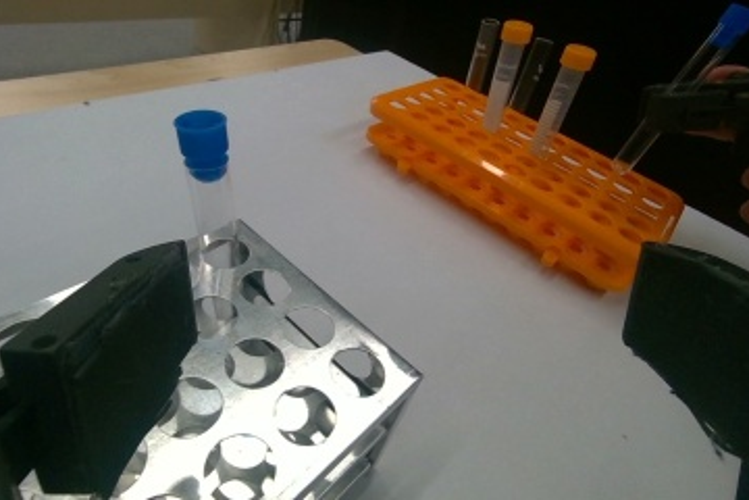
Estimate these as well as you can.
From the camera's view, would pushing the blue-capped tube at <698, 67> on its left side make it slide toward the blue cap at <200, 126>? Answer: No.
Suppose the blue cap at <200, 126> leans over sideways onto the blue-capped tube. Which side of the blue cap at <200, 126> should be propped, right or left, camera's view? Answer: Right.
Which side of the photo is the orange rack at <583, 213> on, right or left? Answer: Right.
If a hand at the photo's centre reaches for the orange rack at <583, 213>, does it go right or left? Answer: Right.
